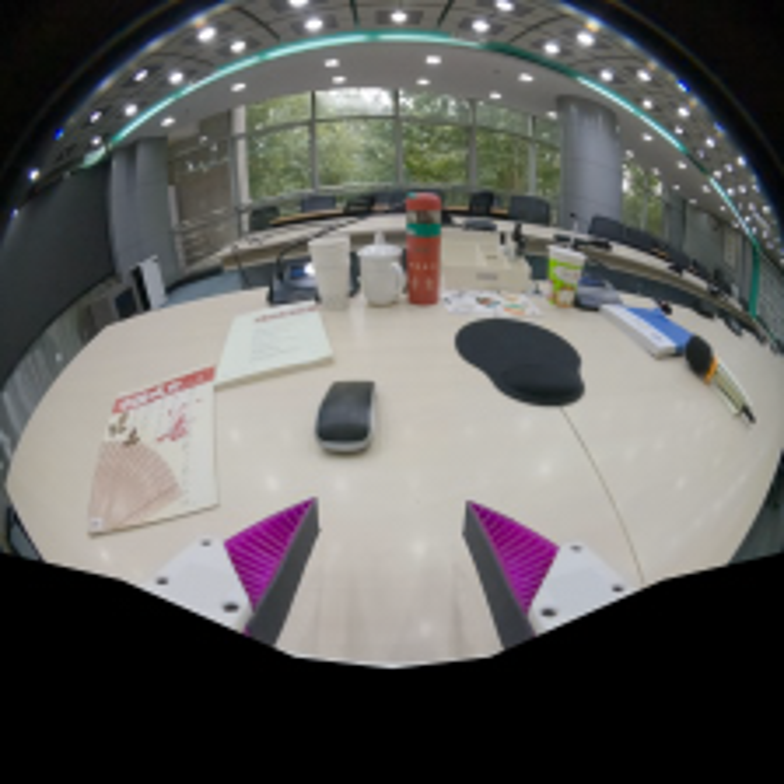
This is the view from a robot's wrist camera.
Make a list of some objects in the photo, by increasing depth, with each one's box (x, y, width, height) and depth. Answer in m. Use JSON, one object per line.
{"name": "magazine with fan picture", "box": [88, 368, 129, 164], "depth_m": 0.296}
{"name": "black mouse pad", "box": [455, 318, 129, 88], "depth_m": 0.395}
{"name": "red bottle", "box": [406, 192, 35, 112], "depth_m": 0.484}
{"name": "white notebook", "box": [214, 301, 118, 87], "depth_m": 0.486}
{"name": "white paper cup", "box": [308, 234, 42, 78], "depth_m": 0.516}
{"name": "green and white cup", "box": [550, 245, 34, 63], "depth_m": 0.523}
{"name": "white mug", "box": [357, 234, 49, 70], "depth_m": 0.552}
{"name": "beige box", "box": [441, 231, 91, 63], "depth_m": 0.674}
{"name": "black office chair", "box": [343, 192, 31, 22], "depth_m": 2.421}
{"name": "black office chair", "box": [469, 189, 25, 28], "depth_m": 2.601}
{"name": "black office chair", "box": [588, 217, 38, 25], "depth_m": 2.609}
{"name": "black office chair", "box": [508, 196, 42, 28], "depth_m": 2.622}
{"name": "black office chair", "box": [301, 196, 35, 18], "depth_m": 3.694}
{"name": "black office chair", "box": [248, 206, 32, 25], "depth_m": 3.936}

